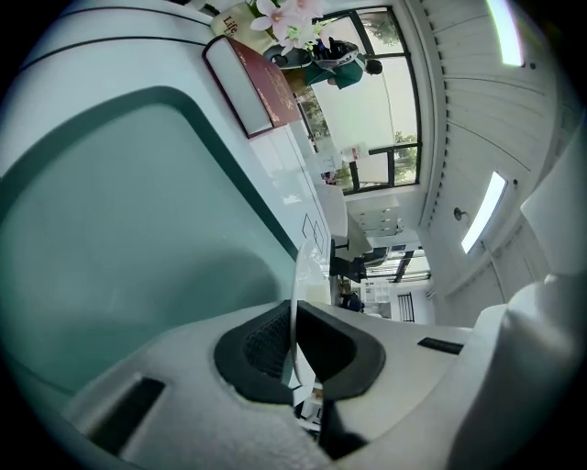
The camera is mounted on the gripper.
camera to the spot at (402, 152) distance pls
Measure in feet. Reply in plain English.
I'd say 7.2 feet.
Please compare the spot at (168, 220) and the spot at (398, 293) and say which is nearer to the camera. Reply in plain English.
Pretty sure it's the spot at (168, 220).
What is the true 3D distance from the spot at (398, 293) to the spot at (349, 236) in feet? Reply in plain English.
They're about 13.4 feet apart.
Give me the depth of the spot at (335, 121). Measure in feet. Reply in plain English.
Somewhere near 6.9 feet.
